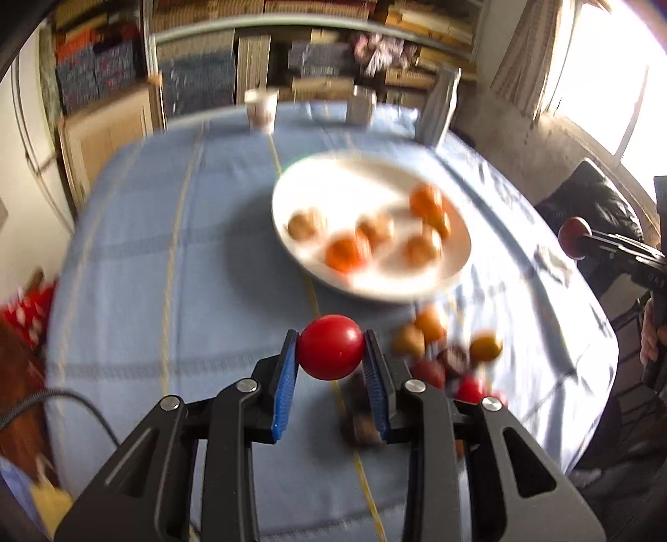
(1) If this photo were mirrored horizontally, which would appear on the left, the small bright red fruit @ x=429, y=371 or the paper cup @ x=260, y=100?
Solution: The small bright red fruit.
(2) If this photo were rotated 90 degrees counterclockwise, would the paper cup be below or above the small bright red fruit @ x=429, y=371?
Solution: Below.
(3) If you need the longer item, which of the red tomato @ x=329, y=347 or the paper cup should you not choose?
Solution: The red tomato.
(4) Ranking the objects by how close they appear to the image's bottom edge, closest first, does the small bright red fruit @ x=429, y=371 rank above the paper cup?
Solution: Yes.
